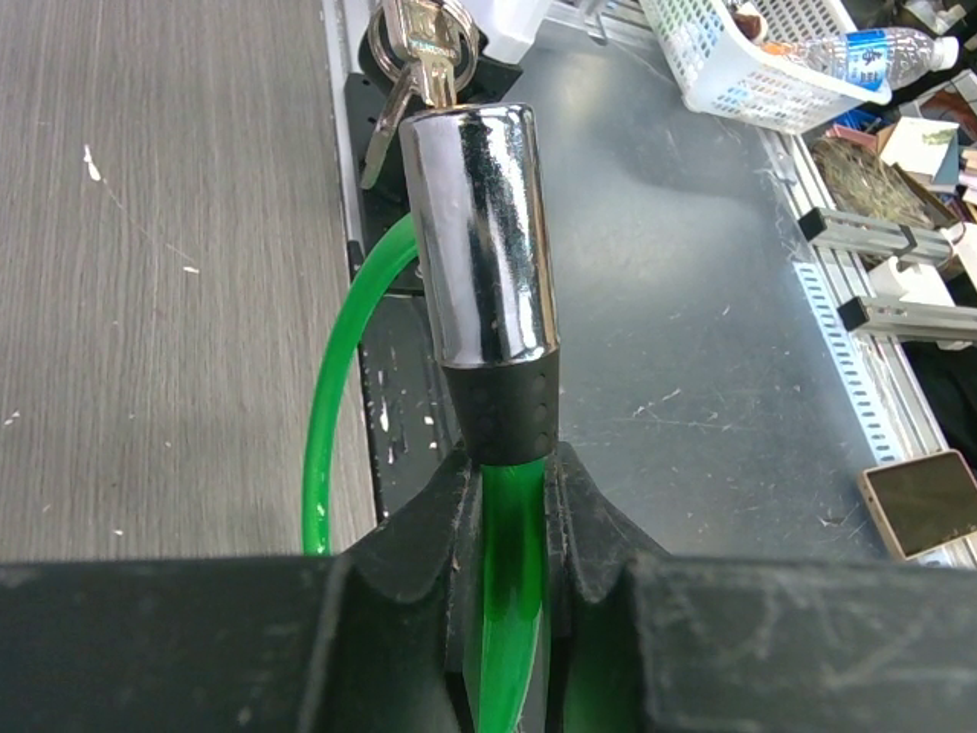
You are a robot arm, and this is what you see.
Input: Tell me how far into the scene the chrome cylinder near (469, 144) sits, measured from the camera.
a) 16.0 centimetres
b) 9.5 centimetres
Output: b) 9.5 centimetres
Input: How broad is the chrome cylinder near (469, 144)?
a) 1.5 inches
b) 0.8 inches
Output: b) 0.8 inches
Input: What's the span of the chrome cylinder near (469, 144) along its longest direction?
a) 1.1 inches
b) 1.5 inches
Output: b) 1.5 inches
